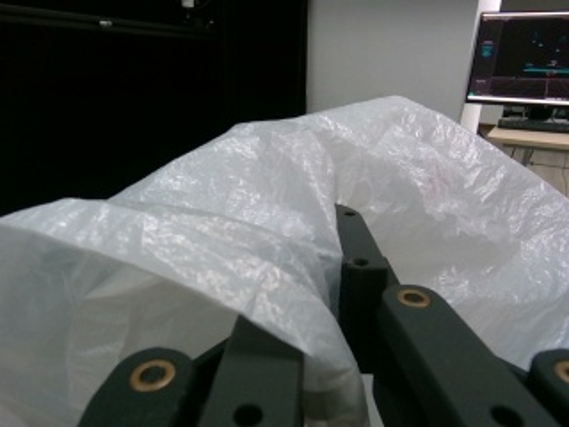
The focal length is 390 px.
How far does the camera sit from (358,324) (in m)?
0.080

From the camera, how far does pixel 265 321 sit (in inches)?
2.51

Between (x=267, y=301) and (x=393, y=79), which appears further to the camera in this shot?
(x=393, y=79)

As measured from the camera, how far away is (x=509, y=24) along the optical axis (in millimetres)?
1499

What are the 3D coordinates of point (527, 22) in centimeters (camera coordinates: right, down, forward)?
(94.0, -74.0, 147.5)

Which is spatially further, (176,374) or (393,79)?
(393,79)

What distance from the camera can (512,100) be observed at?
5.203ft

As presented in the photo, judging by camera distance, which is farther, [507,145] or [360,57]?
[360,57]

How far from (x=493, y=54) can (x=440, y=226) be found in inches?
68.21

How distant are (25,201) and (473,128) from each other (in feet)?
6.553

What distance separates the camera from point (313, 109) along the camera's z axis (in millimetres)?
1916

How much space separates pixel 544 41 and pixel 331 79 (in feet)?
2.826

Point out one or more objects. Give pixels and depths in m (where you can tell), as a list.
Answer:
- bag (285, 232)
- monitor (568, 57): 1.461 m

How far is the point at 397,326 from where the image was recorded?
0.064 m

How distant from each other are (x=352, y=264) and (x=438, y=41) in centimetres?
177.4

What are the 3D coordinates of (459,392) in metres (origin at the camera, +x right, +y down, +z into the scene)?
(0.022, 0.023, 0.049)

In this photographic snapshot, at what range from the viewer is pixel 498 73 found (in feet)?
5.157

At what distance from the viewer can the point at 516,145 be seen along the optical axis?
1.358m
